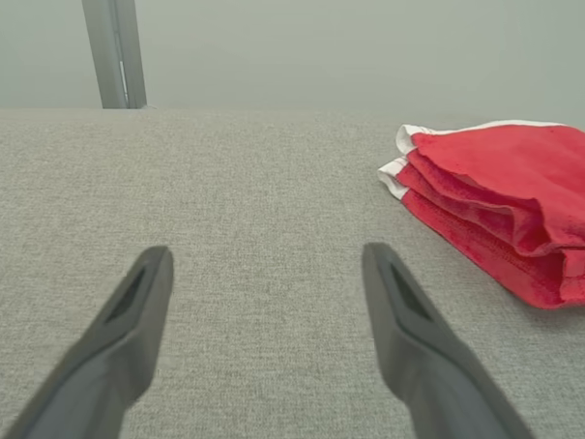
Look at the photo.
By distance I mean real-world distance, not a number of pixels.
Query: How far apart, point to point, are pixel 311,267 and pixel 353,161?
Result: Approximately 13.4cm
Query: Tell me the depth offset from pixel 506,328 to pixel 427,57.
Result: Approximately 50.0cm
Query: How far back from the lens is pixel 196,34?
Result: Approximately 70.9cm
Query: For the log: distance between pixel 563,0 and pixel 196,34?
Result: Approximately 52.7cm
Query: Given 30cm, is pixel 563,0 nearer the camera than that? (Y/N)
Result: N
